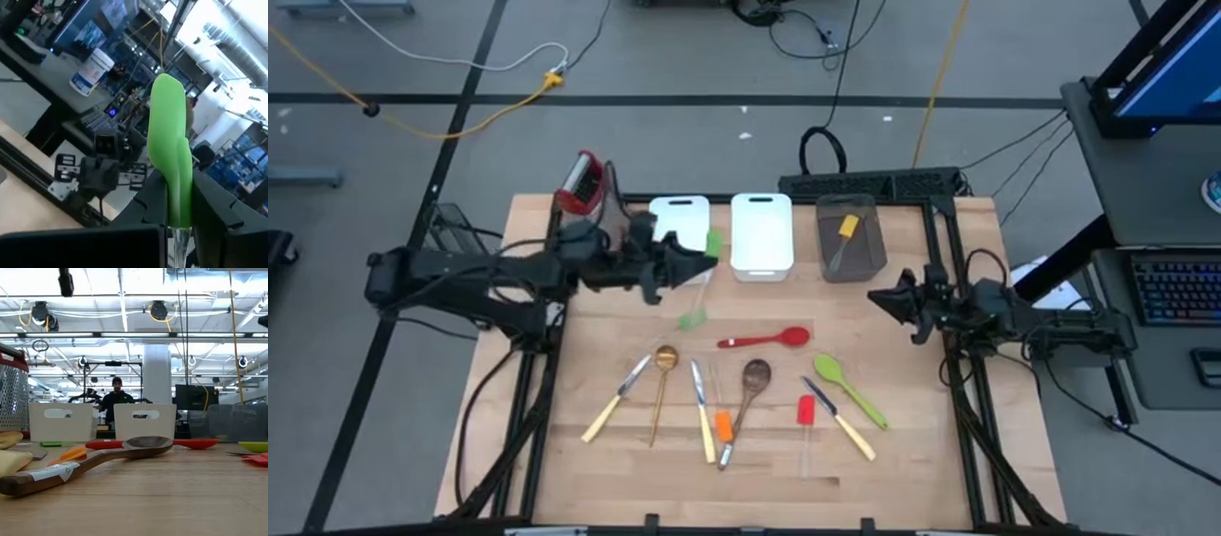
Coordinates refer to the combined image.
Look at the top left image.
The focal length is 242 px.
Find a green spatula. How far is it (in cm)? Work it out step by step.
Pixel: (168, 152)
Edges: (148, 154), (189, 150)
Span in pixels = √((189 - 148)² + (154 - 150)²) = 41 px
Real span ≈ 1.7 cm
Distance from the camera = focal length × real span / span in pixels = 242 × 1.7 / 41 = 10.0 cm
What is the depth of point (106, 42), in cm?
128.0
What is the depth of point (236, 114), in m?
4.901
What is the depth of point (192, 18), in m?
4.395
